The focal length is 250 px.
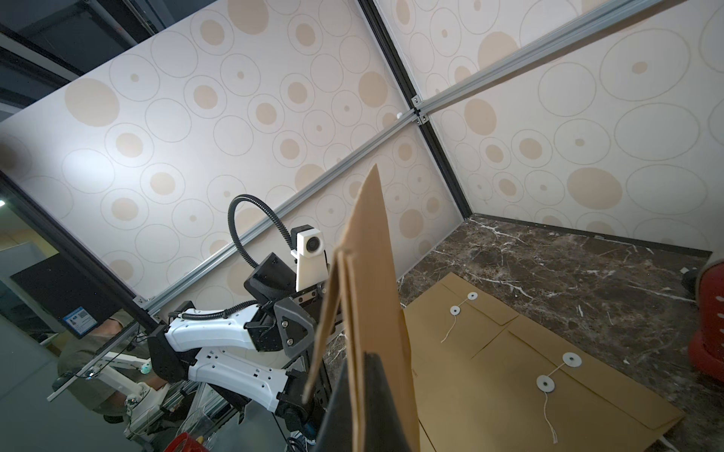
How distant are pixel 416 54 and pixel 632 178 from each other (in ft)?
2.00

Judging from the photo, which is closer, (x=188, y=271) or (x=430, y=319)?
(x=430, y=319)

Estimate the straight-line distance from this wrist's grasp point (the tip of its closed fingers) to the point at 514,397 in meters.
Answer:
0.48

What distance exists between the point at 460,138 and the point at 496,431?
72.1 centimetres

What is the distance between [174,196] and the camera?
70.5 centimetres

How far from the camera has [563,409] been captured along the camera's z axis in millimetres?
387

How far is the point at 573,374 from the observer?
412 millimetres

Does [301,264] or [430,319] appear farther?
[430,319]

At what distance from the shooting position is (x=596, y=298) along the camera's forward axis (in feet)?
1.59

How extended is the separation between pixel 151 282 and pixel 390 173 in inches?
31.35

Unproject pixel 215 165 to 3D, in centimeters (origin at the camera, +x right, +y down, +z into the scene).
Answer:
(-41.9, -16.0, 72.7)

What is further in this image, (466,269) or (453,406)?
(466,269)

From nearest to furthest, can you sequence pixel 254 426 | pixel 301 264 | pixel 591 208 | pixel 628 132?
pixel 301 264
pixel 628 132
pixel 591 208
pixel 254 426

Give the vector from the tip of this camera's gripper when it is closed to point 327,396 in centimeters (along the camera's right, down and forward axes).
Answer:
(-8.8, 37.1, 57.0)

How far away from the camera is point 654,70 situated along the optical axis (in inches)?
15.50

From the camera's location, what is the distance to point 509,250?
27.90 inches

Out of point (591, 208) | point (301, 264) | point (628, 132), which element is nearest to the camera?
point (301, 264)

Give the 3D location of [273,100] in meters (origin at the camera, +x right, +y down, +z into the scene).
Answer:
(-0.262, -0.345, 0.755)

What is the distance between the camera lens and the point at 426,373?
0.56 meters

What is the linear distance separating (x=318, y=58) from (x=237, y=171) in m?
0.41

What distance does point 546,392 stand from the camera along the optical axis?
0.41m

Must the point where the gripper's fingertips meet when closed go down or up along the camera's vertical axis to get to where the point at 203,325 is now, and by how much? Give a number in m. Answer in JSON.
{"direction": "down", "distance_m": 0.119}

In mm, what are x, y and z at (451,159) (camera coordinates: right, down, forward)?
(333, -223, 929)

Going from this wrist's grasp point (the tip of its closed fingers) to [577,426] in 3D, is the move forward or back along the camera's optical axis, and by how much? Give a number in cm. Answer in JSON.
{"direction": "forward", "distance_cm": 26.8}

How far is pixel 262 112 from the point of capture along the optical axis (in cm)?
74.9

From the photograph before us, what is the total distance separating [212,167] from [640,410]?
0.97 meters

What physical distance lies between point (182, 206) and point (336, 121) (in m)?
0.52
